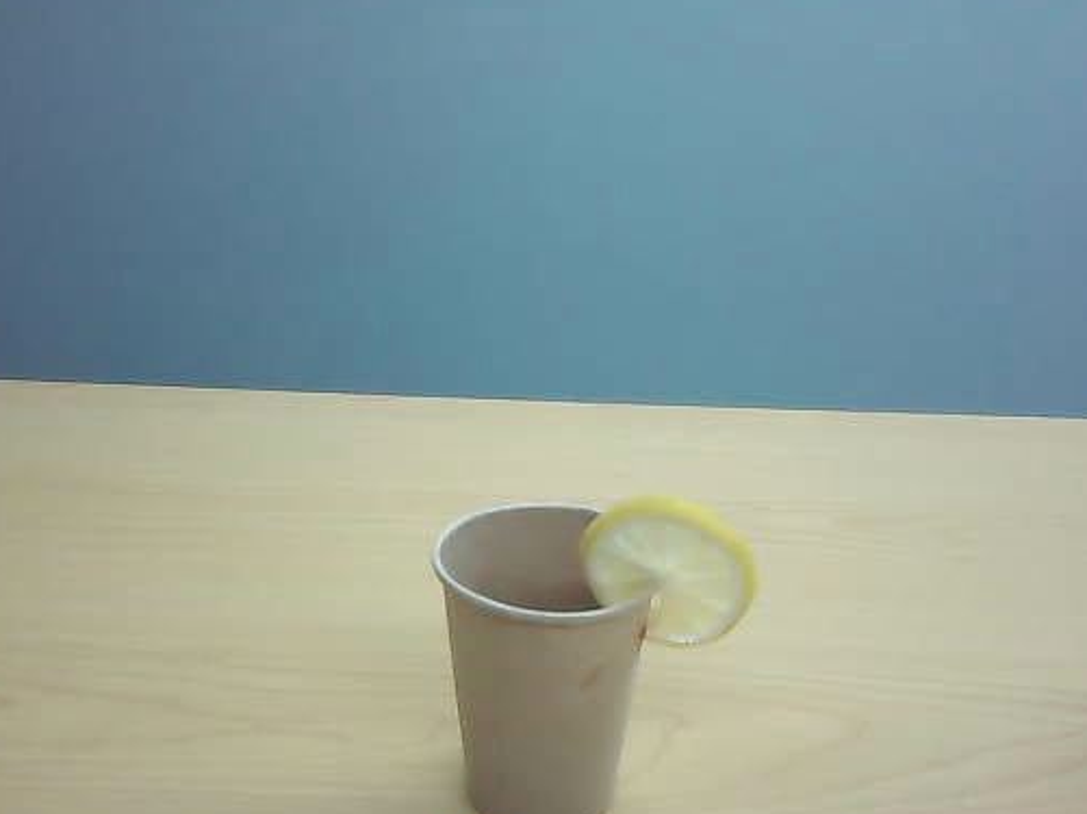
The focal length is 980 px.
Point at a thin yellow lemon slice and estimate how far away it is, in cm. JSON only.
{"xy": [669, 569], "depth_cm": 29.1}
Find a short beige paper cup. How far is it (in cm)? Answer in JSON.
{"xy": [545, 680], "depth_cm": 29.1}
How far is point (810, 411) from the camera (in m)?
0.727
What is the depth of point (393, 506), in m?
0.555
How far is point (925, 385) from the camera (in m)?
0.720
